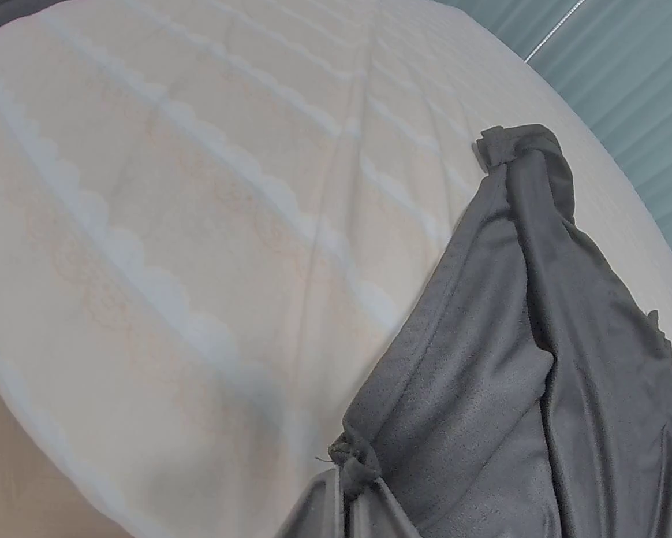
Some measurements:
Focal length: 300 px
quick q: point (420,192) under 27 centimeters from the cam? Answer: Yes.
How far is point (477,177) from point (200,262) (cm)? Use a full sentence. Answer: Between point (477,177) and point (200,262), the distance is 23.3 centimeters.
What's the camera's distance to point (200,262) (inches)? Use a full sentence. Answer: Point (200,262) has a depth from the camera of 4.9 inches.
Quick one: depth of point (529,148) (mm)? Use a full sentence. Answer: In this image, the depth of point (529,148) is roughly 242 millimeters.
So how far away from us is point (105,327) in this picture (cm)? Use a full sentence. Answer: Measured from the camera, point (105,327) is 9.8 centimeters away.
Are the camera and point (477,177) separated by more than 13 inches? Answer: No.
